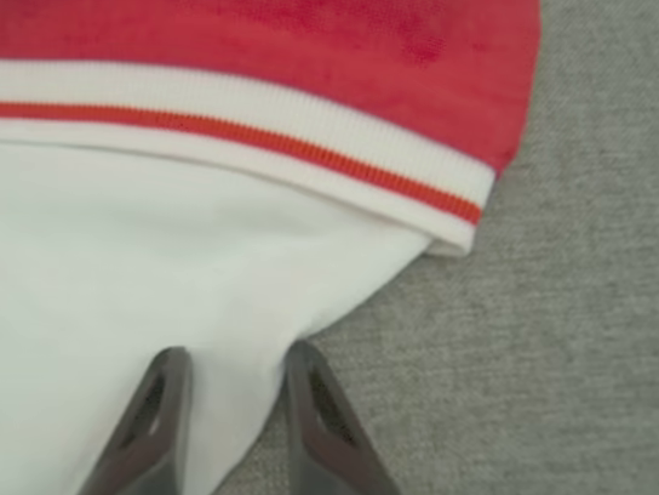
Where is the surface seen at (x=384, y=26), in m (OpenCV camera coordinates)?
(0.010, -0.041, 0.120)

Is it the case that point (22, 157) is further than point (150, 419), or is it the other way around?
point (22, 157)

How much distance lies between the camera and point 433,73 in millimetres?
118

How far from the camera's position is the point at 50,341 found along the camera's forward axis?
0.091 m

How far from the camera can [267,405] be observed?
0.306 ft

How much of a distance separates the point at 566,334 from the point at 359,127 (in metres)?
0.050

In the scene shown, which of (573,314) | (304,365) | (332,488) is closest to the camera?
(332,488)

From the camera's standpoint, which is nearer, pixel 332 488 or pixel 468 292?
pixel 332 488

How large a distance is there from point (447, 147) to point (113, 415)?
0.073 m

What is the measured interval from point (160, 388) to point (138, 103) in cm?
5.4

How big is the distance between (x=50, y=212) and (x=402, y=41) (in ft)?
0.235

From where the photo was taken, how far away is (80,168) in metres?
0.102

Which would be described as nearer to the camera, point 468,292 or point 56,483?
point 56,483

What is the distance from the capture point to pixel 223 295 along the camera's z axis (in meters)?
0.099

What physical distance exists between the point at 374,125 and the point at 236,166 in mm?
26

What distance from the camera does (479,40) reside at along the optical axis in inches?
4.87

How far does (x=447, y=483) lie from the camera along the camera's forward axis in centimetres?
9.5

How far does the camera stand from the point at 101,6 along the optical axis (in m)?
0.113

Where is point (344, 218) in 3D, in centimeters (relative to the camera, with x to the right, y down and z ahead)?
(0.2, -0.5, 10.7)

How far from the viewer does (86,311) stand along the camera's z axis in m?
0.094

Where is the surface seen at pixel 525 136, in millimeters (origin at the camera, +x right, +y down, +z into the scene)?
(36, -21, 126)

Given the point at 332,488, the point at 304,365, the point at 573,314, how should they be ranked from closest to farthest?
the point at 332,488
the point at 304,365
the point at 573,314
